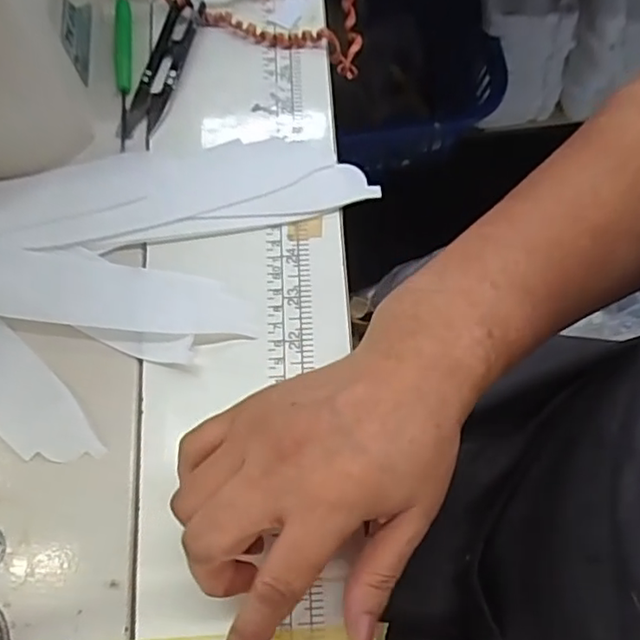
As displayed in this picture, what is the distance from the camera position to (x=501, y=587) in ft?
1.165

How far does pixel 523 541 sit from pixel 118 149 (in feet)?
1.113

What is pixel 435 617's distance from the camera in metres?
0.435

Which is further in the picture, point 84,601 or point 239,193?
point 239,193

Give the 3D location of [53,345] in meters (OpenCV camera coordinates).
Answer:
(-0.135, 0.017, 0.323)

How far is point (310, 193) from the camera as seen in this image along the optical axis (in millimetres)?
352

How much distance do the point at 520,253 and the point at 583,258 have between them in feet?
0.107

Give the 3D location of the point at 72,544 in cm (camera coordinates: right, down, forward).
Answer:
(-11.4, 10.5, 27.3)

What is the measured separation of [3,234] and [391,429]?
9.30 inches

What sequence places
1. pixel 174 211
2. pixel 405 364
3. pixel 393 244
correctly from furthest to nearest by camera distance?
pixel 393 244 > pixel 174 211 > pixel 405 364

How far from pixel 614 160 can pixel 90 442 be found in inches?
11.42

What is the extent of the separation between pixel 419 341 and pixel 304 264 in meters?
0.101

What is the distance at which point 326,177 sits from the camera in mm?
355

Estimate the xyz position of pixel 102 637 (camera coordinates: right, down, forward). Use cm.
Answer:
(-9.6, 14.1, 25.3)

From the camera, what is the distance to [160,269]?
33.7 cm

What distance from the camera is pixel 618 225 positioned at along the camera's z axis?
0.954 feet

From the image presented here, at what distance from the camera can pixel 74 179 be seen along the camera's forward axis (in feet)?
1.195

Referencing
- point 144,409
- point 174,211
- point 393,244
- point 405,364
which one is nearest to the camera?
point 405,364

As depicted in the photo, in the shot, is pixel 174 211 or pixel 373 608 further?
pixel 174 211

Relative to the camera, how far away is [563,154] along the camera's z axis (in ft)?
1.049

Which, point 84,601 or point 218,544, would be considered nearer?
point 218,544

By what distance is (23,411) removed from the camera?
0.304 metres

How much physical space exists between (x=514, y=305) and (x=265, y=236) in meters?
0.143
